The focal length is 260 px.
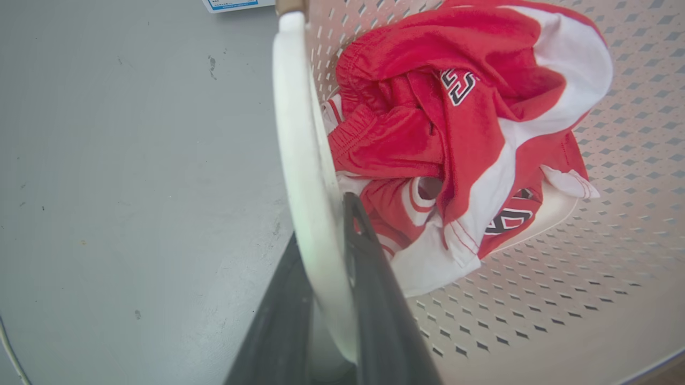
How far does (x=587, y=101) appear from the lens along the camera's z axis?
148mm

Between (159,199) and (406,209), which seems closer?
(406,209)

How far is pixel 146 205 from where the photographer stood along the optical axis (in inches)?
16.03

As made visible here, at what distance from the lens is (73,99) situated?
0.41 m

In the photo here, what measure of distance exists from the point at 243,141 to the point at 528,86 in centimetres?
38.4

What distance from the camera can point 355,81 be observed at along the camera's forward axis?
17.5cm

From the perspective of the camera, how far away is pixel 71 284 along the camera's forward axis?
391mm

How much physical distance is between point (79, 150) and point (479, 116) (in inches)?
22.22

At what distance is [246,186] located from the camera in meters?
0.42

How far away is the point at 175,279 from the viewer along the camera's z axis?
40.3cm

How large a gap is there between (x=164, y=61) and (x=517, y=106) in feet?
1.66

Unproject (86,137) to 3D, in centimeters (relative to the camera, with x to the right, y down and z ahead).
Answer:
(-41.5, -7.6, 40.5)

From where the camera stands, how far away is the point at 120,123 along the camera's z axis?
16.18 inches

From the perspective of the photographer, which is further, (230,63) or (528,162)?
(230,63)

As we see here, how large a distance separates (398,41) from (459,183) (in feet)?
0.30

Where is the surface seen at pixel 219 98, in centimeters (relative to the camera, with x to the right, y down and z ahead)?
(-20.2, -14.1, 42.7)

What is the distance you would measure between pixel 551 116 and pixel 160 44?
54.3 centimetres

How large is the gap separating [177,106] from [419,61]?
16.33 inches

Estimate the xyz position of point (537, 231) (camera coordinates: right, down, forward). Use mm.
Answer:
(203, 49, 268)

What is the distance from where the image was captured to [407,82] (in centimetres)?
16.8

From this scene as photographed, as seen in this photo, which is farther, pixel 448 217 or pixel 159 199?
pixel 159 199
